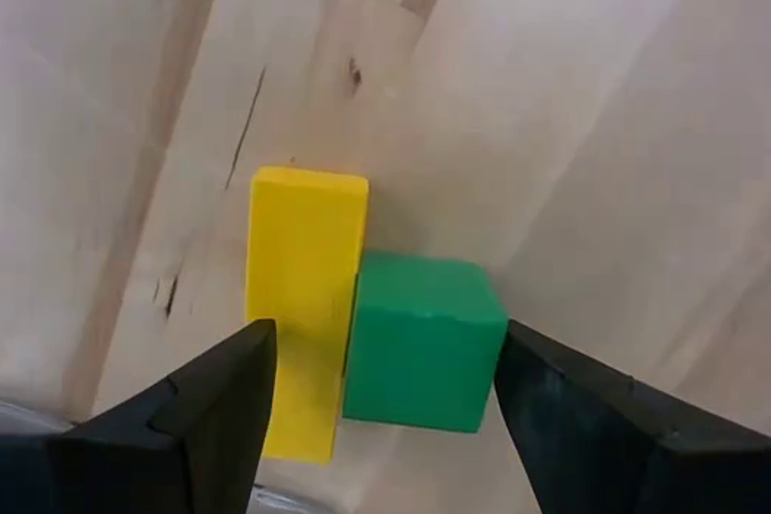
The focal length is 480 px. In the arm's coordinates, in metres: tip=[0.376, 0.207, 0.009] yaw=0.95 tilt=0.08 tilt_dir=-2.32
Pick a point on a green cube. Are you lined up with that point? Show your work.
Green cube: at (423, 341)
Spot straight below the gripper: (389, 343)
Gap right in the image ≈ 0.006 m
Gap up in the image ≈ 0.007 m
Image right, in the arm's axes = (cos(yaw), sin(yaw)) = (cos(0.95), sin(0.95)) = (0.582, 0.813)
Image up, in the arm's axes = (-sin(yaw), cos(yaw)) = (-0.813, 0.582)
Move = gap right × image right + gap up × image up = 0.006 × (0.582, 0.813) + 0.007 × (-0.813, 0.582) = (-0.002, 0.009) m
New position = tip + move = (0.376, 0.207) + (-0.002, 0.009) = (0.374, 0.216) m
Length of the move = √((-0.002)² + 0.009²) = 0.009 m
Lined up (within 0.02 m)? 0.009 < 0.02, so yes
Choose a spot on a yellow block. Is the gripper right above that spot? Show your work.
Yellow block: at (300, 309)
Spot straight below the gripper: (389, 343)
Gap right in the image ≈ -0.021 m
Gap up in the image ≈ 0.007 m
Image right, in the arm's axes = (cos(yaw), sin(yaw)) = (cos(0.95), sin(0.95)) = (0.582, 0.813)
Image up, in the arm's axes = (-sin(yaw), cos(yaw)) = (-0.813, 0.582)
Move = gap right × image right + gap up × image up = -0.021 × (0.582, 0.813) + 0.007 × (-0.813, 0.582) = (-0.018, -0.013) m
New position = tip + move = (0.376, 0.207) + (-0.018, -0.013) = (0.358, 0.194) m
Length of the move = √((-0.018)² + (-0.013)²) = 0.022 m
Lined up (within 0.02 m)? 0.022 ≥ 0.02, so no
